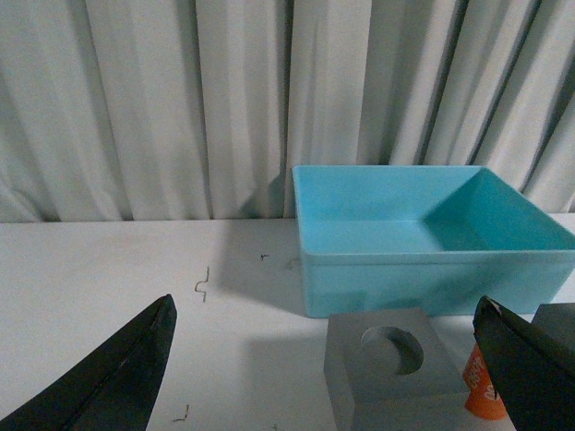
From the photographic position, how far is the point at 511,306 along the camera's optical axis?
440mm

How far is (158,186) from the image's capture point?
58.9cm

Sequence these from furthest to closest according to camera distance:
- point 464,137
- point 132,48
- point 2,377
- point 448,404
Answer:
point 464,137
point 132,48
point 2,377
point 448,404

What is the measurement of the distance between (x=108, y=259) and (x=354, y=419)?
1.371 feet

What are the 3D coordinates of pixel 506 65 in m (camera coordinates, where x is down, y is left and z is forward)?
(-0.216, -0.314, 0.532)

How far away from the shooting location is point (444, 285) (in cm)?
41.1

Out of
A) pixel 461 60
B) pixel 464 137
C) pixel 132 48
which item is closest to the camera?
pixel 132 48

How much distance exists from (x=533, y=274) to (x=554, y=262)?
2.4 centimetres

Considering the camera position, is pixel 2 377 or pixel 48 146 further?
pixel 48 146

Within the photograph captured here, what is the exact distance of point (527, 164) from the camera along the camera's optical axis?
0.628m

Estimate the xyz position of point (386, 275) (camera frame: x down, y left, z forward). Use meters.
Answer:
(0.065, -0.106, 0.397)

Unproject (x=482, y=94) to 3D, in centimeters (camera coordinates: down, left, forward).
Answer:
(-17.7, -28.5, 54.1)

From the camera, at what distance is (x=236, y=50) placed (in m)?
0.478

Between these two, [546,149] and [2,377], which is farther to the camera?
[546,149]

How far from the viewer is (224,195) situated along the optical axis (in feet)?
1.992

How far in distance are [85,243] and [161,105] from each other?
24.8cm

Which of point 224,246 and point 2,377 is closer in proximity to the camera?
point 2,377

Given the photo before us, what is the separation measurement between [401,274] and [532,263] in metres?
0.143

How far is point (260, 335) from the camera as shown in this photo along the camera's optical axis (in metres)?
0.417

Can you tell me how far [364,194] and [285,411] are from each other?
0.368 m

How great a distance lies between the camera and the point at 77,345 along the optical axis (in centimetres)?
40.2

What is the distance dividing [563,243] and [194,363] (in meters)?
0.444

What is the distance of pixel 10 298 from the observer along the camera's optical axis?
0.463 metres
